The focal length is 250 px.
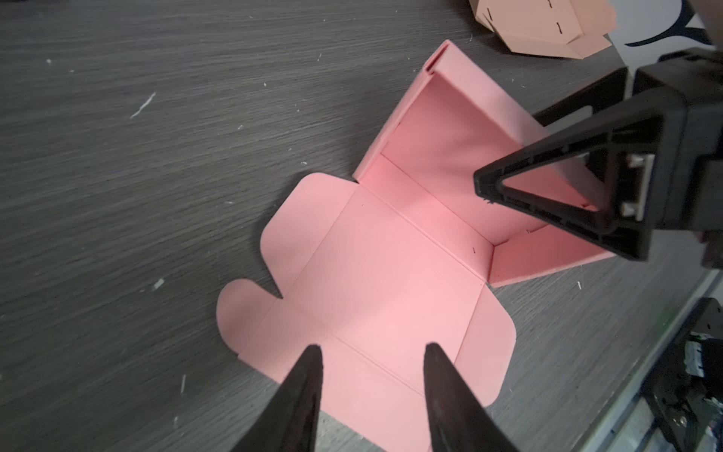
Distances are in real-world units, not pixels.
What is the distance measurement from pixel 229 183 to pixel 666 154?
22.9cm

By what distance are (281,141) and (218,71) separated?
0.230 ft

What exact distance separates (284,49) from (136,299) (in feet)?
0.680

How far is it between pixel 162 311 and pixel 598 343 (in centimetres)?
38.4

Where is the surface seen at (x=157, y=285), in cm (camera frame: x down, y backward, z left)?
(4.0, -15.5, 13.1)

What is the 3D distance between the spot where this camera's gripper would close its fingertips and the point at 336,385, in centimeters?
10.2

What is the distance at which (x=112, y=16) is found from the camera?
0.183 meters

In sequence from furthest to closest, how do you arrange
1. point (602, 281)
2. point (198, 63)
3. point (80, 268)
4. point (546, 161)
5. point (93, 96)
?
point (602, 281) > point (198, 63) > point (93, 96) > point (80, 268) > point (546, 161)

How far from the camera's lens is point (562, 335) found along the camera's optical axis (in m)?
0.249

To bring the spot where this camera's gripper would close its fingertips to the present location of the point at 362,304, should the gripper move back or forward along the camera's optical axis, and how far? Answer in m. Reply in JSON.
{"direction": "forward", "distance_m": 0.099}

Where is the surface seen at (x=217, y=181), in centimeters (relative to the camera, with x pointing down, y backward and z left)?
(-2.3, -18.0, 11.0)

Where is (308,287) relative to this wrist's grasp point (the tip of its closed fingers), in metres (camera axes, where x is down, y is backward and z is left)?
(-0.002, -0.089, 0.044)

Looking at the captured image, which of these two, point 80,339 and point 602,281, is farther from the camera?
point 602,281

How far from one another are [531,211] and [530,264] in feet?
0.278

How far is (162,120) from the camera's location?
17.8 cm

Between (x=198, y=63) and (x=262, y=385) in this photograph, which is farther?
(x=198, y=63)

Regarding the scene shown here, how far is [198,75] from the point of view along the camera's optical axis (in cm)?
19.3

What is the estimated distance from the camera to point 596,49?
365 mm

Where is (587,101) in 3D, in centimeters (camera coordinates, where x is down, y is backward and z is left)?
(-6.4, -15.2, -13.0)

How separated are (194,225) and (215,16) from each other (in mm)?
165

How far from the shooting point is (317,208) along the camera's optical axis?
0.199 meters

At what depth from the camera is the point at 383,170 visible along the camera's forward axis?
0.225m

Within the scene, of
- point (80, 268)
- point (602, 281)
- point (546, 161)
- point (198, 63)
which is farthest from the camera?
point (602, 281)

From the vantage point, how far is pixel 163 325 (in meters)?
0.152

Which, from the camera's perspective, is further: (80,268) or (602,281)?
(602,281)

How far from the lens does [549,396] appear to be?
0.228 meters

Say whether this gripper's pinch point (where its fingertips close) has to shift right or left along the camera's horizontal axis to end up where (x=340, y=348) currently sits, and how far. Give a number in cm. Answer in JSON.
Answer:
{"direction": "left", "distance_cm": 2.1}
